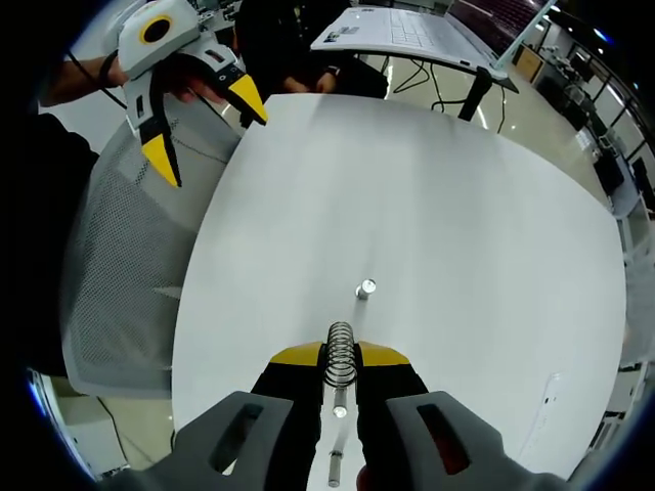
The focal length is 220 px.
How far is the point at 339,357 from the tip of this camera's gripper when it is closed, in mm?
18

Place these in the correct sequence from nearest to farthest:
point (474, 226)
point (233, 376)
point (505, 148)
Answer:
point (233, 376)
point (474, 226)
point (505, 148)

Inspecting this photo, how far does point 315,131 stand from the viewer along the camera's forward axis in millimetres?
299

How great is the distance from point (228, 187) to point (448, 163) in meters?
0.33

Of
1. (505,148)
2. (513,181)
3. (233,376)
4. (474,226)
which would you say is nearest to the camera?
(233,376)

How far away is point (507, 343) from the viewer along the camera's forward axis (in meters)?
0.20

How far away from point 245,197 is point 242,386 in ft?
0.78

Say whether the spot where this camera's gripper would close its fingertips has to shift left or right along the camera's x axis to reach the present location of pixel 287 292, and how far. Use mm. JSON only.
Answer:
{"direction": "left", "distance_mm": 57}

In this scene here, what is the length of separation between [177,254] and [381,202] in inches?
12.92

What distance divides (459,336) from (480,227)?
14.4 centimetres

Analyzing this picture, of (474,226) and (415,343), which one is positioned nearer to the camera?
(415,343)

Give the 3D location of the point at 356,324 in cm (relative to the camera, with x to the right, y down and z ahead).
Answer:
(2.2, 7.8, 21.7)

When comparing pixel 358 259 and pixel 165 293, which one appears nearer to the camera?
pixel 358 259

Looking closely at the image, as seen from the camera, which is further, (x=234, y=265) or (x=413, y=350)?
(x=234, y=265)

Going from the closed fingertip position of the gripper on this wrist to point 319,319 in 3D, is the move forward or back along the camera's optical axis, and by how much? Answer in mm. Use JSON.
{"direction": "forward", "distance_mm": 95}

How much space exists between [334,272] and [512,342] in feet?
0.85

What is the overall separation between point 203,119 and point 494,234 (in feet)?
1.51

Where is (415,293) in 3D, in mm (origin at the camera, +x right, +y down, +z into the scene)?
(87, 47, 224)

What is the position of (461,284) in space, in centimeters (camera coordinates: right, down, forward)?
(14.8, 4.1, 22.4)

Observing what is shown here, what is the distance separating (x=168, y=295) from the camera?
273mm

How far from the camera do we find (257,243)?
0.25 metres

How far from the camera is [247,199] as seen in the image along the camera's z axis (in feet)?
0.88

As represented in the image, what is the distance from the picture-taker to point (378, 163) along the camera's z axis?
27.6 centimetres

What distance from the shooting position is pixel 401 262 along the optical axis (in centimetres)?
23.5

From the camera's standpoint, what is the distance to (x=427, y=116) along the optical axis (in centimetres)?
30.8

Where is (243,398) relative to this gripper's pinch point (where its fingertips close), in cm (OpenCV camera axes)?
(-3.4, -1.3, -7.2)

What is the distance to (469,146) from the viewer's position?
28.6 centimetres
